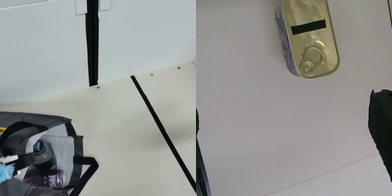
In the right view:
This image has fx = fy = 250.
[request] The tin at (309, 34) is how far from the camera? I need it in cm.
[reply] 28.9 cm
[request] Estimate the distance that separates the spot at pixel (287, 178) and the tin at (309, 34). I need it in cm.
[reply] 19.2 cm
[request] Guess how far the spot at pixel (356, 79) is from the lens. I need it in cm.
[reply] 36.0 cm
